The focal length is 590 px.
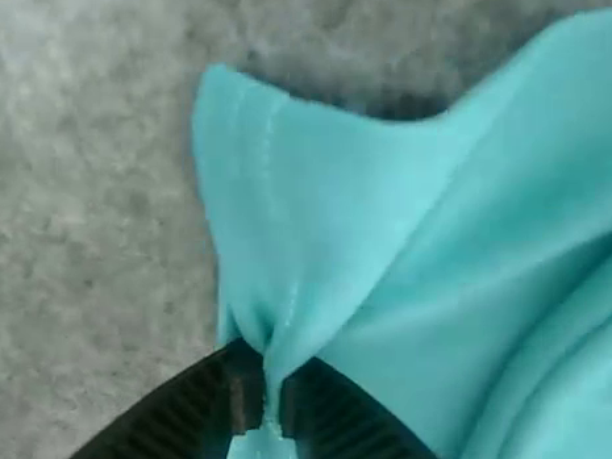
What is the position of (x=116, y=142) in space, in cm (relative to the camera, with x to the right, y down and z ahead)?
(-3.1, -1.4, 9.9)

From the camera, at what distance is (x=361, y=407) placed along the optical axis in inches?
4.08

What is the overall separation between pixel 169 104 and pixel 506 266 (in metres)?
0.064

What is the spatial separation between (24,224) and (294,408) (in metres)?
0.059

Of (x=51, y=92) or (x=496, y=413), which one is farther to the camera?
(x=496, y=413)

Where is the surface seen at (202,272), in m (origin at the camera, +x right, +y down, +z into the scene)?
(-0.019, 0.008, 0.110)

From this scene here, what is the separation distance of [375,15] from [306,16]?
10mm

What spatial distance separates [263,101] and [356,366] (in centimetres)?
5.5

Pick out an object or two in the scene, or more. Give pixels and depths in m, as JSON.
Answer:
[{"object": "teal shirt", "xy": [421, 288], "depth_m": 0.108}]

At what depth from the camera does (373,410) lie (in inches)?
4.05

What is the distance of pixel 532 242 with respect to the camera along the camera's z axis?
4.05 inches

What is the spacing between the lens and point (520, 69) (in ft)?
0.297

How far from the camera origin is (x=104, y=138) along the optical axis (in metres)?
0.099

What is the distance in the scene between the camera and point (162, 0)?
0.089 metres

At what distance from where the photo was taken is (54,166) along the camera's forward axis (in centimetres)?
10.1

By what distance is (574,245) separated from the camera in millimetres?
103

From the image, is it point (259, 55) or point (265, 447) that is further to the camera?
point (265, 447)

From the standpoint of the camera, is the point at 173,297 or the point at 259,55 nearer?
the point at 259,55
